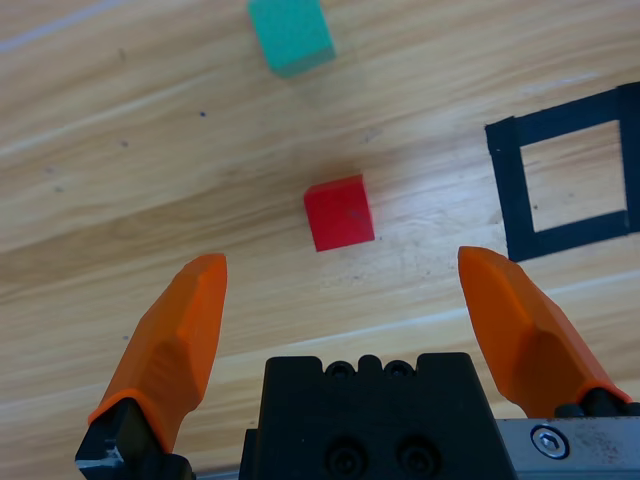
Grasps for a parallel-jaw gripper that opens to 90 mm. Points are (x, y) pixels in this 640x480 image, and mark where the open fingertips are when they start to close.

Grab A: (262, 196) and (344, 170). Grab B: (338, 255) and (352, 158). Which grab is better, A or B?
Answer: B

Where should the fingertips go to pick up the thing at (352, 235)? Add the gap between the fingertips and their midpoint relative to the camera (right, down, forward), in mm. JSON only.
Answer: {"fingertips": [[300, 218], [385, 198]], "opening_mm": 63, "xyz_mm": [16, -25, 283]}

